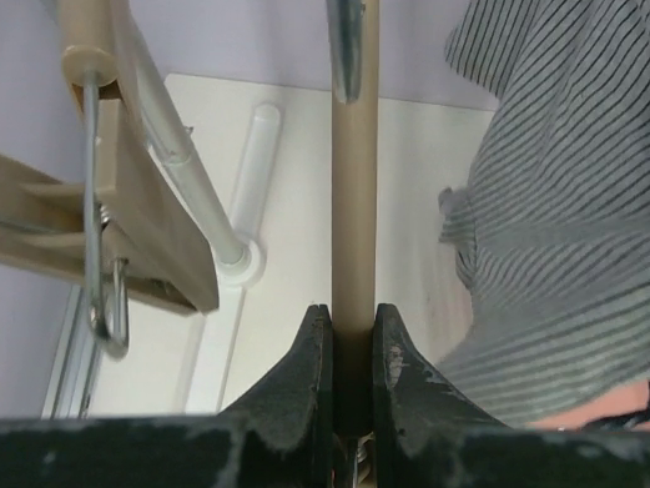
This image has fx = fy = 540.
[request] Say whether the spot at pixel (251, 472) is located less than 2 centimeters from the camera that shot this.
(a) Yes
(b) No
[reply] (b) No
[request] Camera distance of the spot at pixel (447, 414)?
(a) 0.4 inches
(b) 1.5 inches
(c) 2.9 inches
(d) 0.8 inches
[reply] (c) 2.9 inches
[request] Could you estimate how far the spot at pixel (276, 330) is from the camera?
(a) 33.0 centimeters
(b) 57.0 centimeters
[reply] (b) 57.0 centimeters
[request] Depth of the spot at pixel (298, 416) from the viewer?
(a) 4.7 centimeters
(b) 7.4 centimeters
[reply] (b) 7.4 centimeters
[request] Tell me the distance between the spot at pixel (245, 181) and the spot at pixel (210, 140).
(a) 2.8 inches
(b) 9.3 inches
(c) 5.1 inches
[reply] (a) 2.8 inches
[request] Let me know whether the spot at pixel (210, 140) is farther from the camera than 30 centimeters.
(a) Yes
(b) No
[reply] (a) Yes
